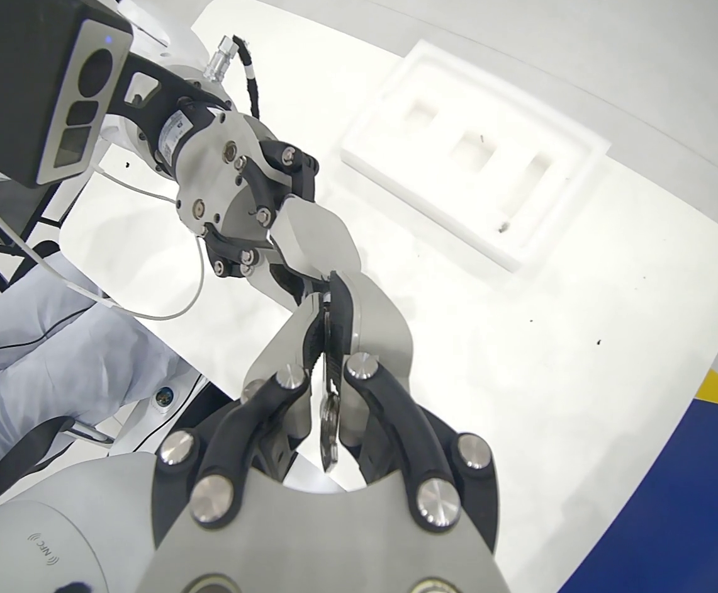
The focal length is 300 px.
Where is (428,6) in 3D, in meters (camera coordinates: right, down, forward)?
(0.280, -1.160, 1.153)

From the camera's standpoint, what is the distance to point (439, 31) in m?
1.14

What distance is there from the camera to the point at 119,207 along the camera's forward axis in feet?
1.65

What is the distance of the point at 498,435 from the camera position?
41.1 centimetres

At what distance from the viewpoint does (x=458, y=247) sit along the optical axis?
0.44 m

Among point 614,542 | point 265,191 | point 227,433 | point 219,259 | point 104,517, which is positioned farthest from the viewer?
point 614,542

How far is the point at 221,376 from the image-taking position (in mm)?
455

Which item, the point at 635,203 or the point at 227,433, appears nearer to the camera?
the point at 227,433

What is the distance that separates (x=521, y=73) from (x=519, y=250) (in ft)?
3.61

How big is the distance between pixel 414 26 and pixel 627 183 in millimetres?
1178

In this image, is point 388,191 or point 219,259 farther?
point 388,191

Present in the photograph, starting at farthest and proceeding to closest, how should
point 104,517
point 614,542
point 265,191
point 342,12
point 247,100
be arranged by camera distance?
point 342,12, point 247,100, point 614,542, point 104,517, point 265,191

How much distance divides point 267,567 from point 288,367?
0.04 meters

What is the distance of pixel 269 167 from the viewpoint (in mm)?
149

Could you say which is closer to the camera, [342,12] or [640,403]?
[640,403]

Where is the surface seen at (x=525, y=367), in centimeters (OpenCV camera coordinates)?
(22.1, 9.6, 41.6)

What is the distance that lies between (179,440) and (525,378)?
17.36 inches

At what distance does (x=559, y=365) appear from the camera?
41.2cm

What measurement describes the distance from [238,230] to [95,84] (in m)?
0.09

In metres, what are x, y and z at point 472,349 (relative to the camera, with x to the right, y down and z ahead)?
(0.152, 0.074, 0.425)

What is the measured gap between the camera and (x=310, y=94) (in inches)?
18.98

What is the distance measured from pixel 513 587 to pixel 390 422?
51.9cm

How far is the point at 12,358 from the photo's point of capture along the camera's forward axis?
1.813ft
